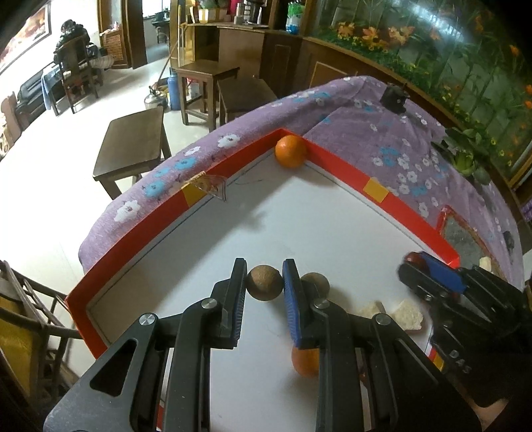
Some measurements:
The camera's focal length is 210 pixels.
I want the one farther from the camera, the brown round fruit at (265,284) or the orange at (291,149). I'd go with the orange.
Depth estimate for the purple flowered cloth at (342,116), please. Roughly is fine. Its depth is about 12 inches.
